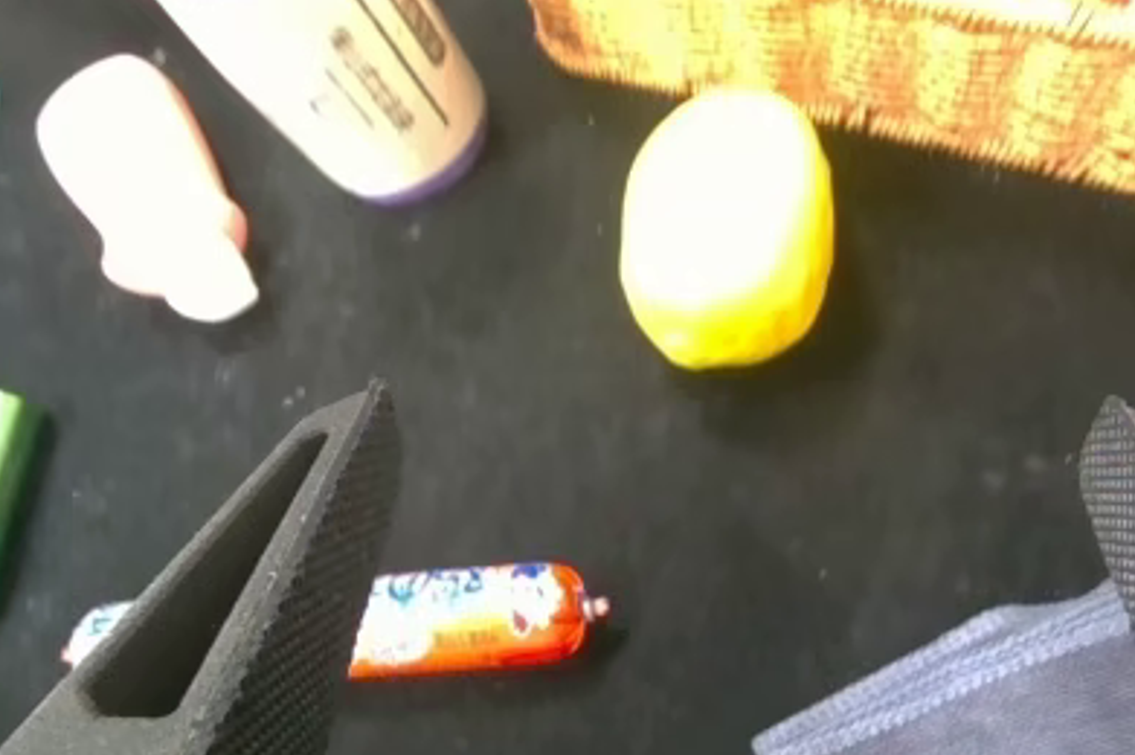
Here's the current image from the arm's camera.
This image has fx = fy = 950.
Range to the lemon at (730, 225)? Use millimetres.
250
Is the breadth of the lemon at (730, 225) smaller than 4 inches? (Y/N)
Y.
